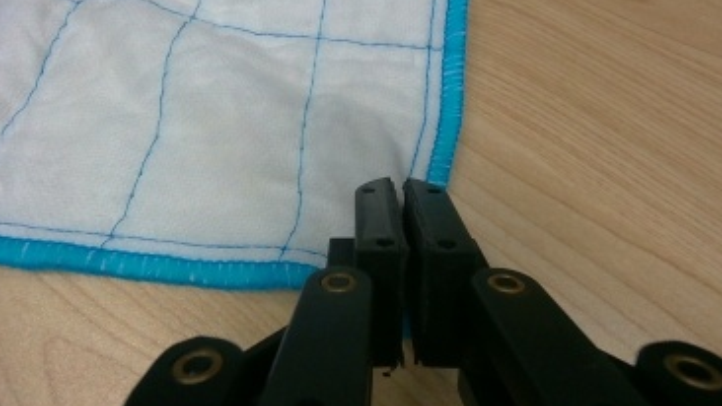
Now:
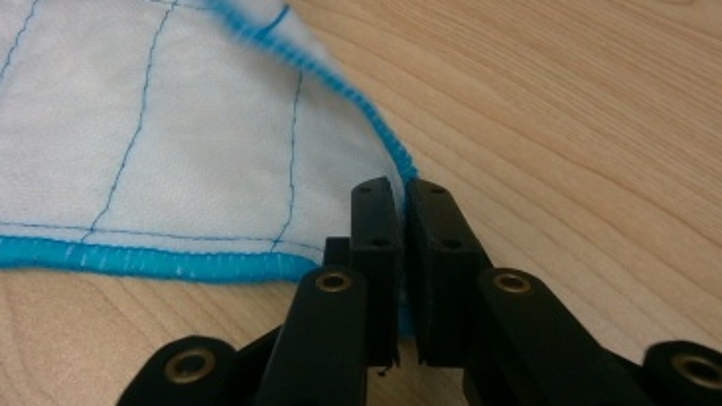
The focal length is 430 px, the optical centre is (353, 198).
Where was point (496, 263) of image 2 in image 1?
hidden
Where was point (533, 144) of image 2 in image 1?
[585, 219]
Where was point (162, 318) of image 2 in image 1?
hidden
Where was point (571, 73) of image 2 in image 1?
[623, 139]
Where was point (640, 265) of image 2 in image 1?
hidden
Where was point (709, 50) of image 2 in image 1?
out of view
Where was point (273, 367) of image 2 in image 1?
on the gripper
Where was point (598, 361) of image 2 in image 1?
on the gripper
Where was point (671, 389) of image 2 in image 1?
on the gripper
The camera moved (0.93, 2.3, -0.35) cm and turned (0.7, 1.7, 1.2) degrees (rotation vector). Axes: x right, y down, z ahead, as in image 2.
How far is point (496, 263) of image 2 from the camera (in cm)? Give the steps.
Match in image 1: hidden, so can't triangulate
Depth: about 11.4 cm
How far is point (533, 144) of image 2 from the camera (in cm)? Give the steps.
Match in image 1: (585, 219)
Lens distortion: small
With the camera's turn undone = (585, 219) rotated by (-0.7, -1.7, -1.2) degrees = (569, 219)
Shift in y = 219 - 144 = 75 px
Pixels from centre = 219 - 198 = 21 px
Depth = (focal length * move down - pixels from centre * move ahead) / shift = (430 * 2.3 - 21 * (-0.35)) / 75 = (989 - (-7.35)) / 75 = 996.35 / 75 = 13.3 cm
